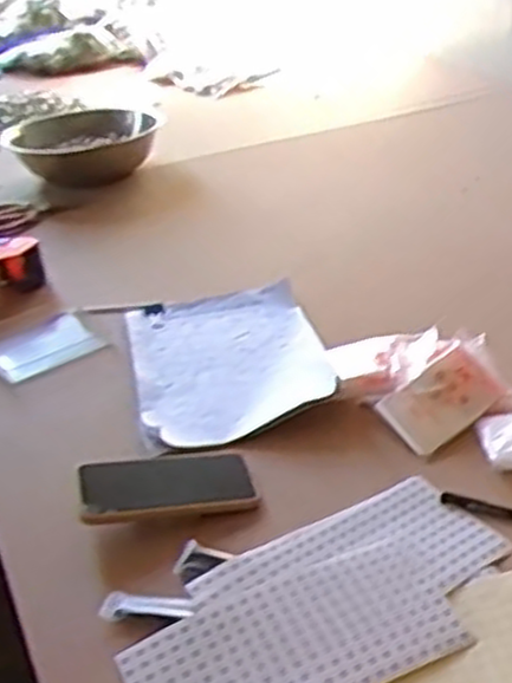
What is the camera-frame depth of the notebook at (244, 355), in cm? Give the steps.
Edge pixels: (135, 387), (326, 348)
Physical span across the line of sight: about 22.4 cm
Apparent span = sqrt((326 - 135)^2 + (387 - 348)^2) = 195 px
Focal length: about 880 px
Distance from the camera = focal length * physical span / apparent span = 880 * 22.4 / 195 = 101.1 cm
